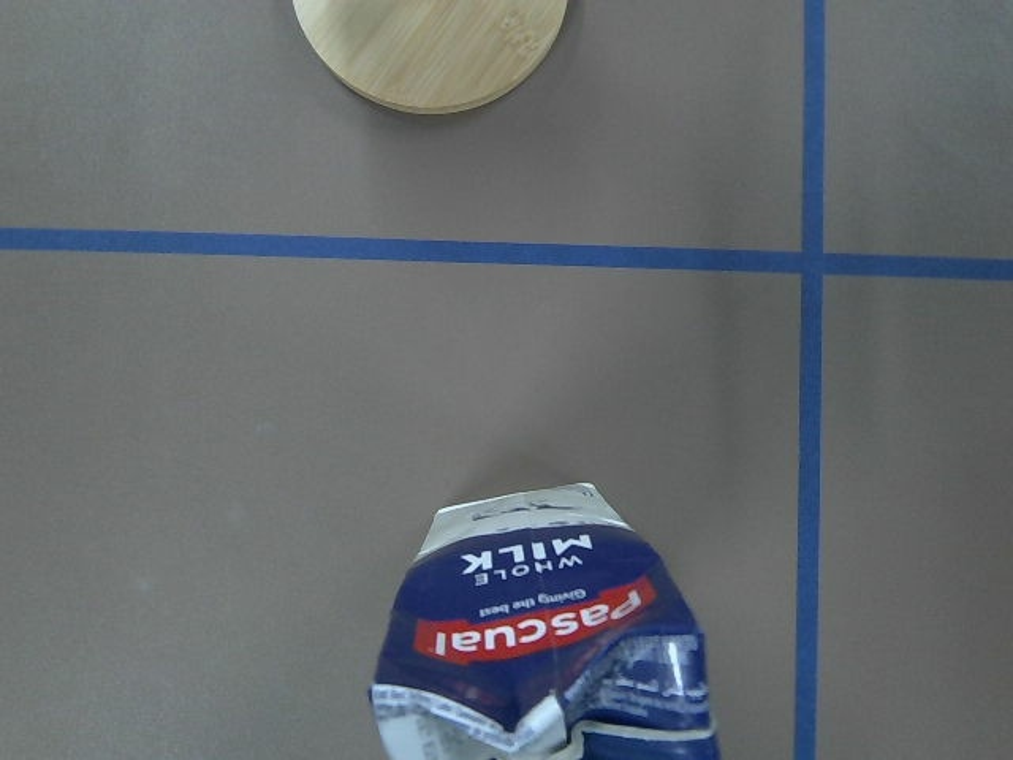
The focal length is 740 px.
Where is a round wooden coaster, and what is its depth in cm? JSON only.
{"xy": [432, 48], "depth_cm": 33.0}
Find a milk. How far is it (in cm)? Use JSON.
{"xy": [546, 634], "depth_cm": 17.3}
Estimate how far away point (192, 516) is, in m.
0.334
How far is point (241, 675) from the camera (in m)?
0.333
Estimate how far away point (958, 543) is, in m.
0.343
